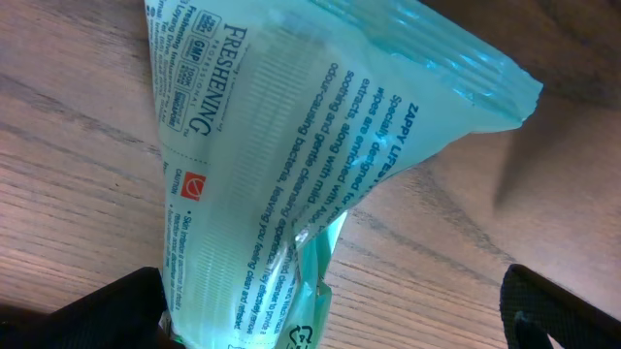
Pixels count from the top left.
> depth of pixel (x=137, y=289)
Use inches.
About 3.2 inches
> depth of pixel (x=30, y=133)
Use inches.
About 3.8 inches
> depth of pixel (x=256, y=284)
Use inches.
About 2.4 inches
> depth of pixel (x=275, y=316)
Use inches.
About 2.6 inches
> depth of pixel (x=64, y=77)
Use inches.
About 3.4 inches
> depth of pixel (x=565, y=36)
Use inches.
About 3.1 inches
